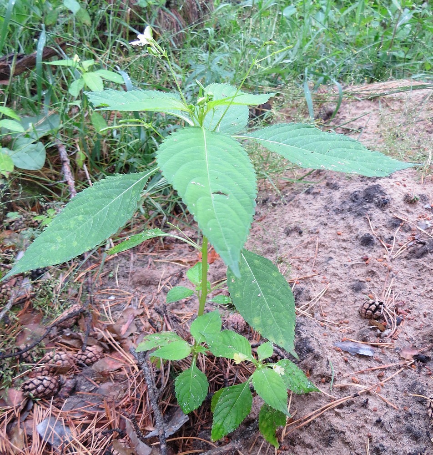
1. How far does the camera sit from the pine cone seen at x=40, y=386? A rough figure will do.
About 41 centimetres.
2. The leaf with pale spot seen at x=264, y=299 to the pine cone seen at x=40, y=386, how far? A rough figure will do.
Roughly 23 centimetres in a straight line.
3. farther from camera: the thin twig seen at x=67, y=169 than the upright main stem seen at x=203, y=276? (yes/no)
Yes
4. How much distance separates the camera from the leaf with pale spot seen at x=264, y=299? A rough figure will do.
It's roughly 36 centimetres from the lens.
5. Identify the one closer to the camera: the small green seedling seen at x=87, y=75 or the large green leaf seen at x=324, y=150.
The nearer one is the large green leaf.
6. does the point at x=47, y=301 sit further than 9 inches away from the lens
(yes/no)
Yes
